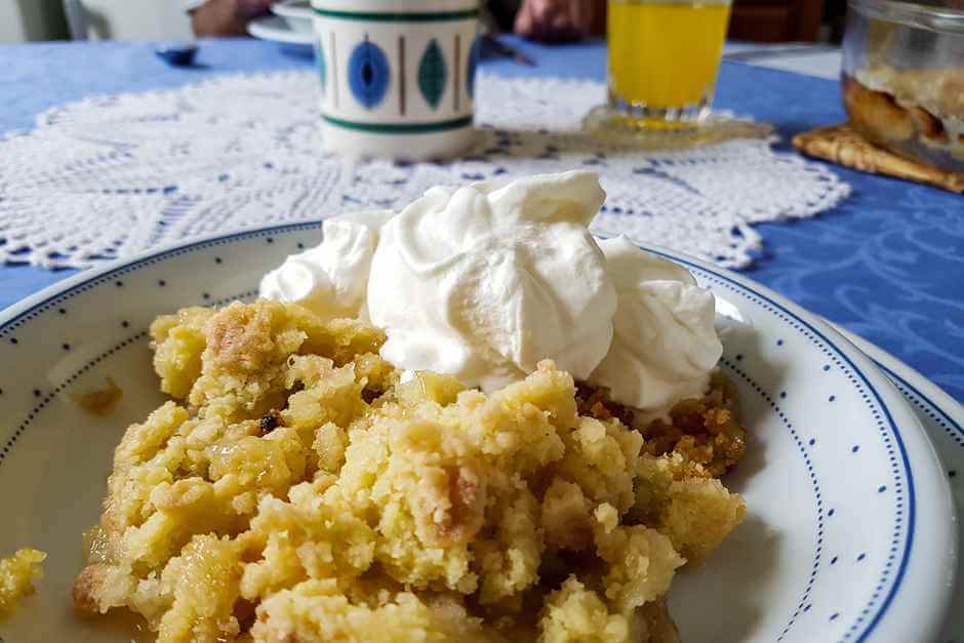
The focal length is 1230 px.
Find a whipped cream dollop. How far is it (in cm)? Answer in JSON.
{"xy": [511, 290], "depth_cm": 22.7}
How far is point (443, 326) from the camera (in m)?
0.232
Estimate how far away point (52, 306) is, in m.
0.235
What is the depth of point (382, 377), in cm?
23.0
